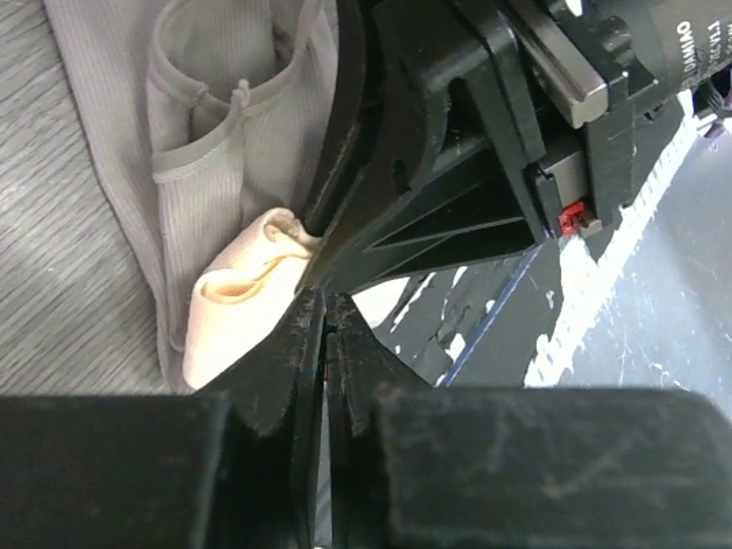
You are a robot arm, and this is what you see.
**How much lateral travel brings the tool tip in line with the cloth at (245, 287)? I need it in inches. Round it. Reply in plain English.**
The sideways correction needed to align the end effector with the cloth at (245, 287) is 1 in left.

**Along the viewing direction, how far away is the cloth at (245, 287)? I need it in inches. Round it. Reply in plain English.**
From the viewpoint of this photo, the cloth at (245, 287) is 7 in away.

